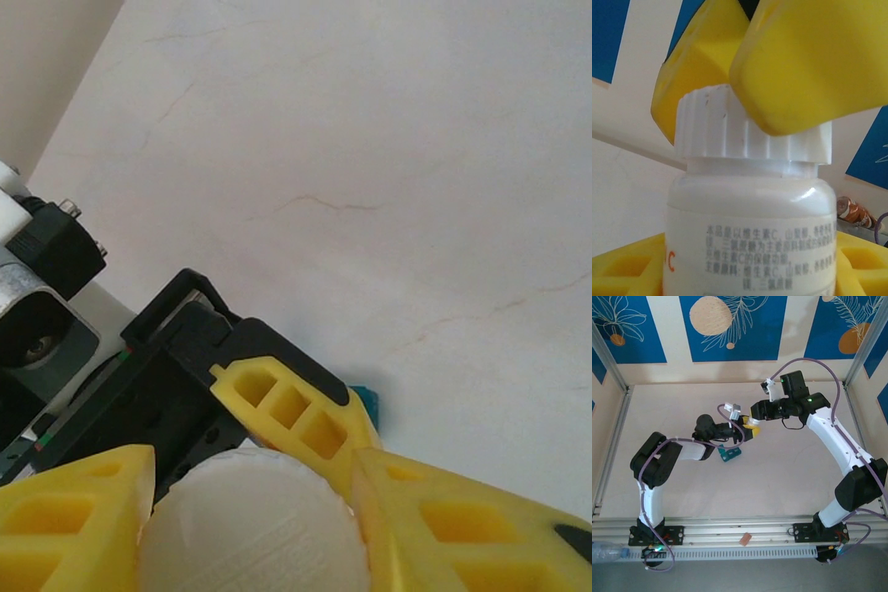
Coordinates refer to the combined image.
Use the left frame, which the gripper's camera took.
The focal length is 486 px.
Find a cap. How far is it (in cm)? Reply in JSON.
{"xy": [256, 530], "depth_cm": 7.7}
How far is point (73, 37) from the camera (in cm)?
68.8
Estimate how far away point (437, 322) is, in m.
0.332
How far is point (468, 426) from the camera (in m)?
0.306
